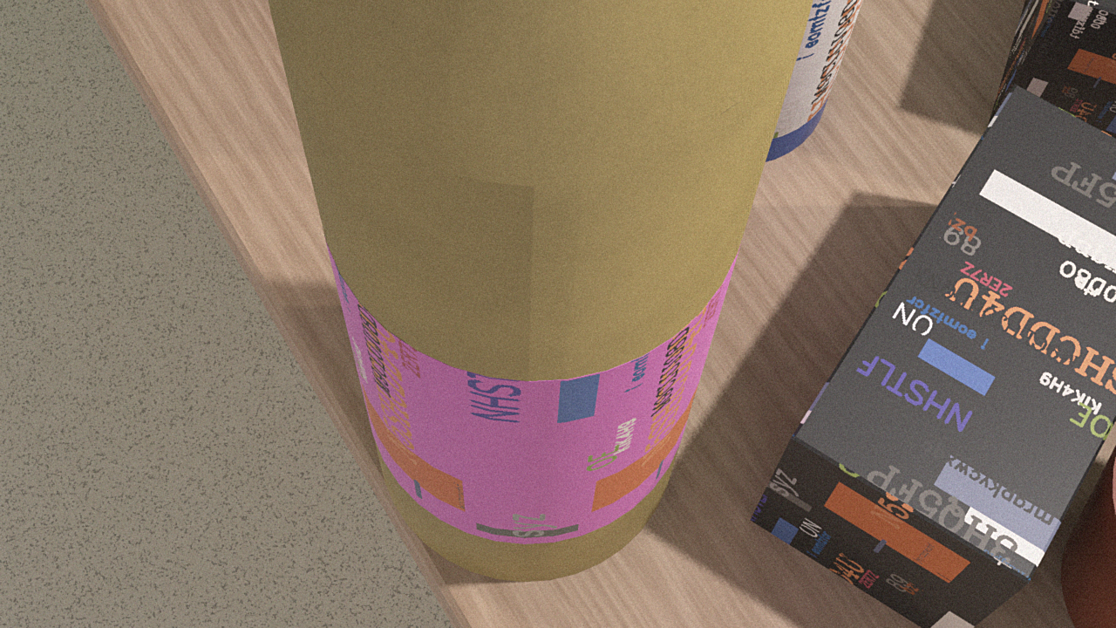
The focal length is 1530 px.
the surface at [481, 302] to the surface at [372, 87] dist ... 5.4 centimeters
the surface at [323, 151] z distance from camera ... 25.0 centimeters
distance from the surface at [323, 151] to the surface at [866, 535] ... 21.1 centimeters
estimated 3D distance, the surface at [592, 72] to the surface at [423, 501] ... 20.6 centimeters
the surface at [592, 72] vs the surface at [866, 535] farther ... the surface at [866, 535]
